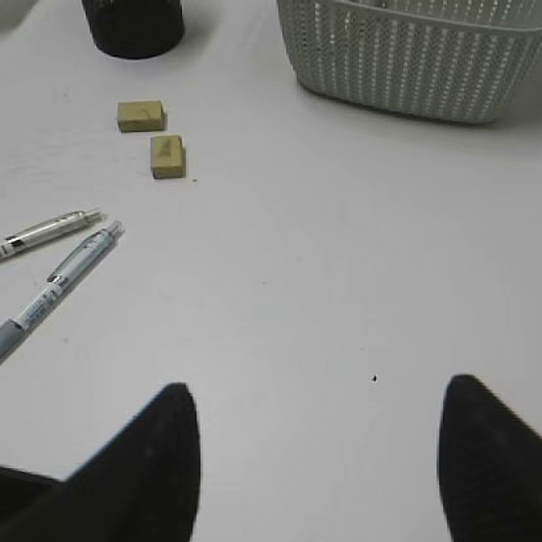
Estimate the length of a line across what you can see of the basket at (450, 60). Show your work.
True span ≈ 17.7 cm
Opposite edges: (290, 61), (534, 61)
Span in the image = 534 − 290 = 244 px
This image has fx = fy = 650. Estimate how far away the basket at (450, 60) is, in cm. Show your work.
Distance = focal length × true span ÷ span in the image = 650 × 17.7 ÷ 244 = 47.2 cm
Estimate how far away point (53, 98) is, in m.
0.501
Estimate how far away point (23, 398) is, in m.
0.360
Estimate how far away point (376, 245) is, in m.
0.426
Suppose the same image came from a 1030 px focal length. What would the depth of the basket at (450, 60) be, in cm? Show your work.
Distance = focal length × true span ÷ span in the image = 1030 × 17.7 ÷ 244 = 74.7 cm
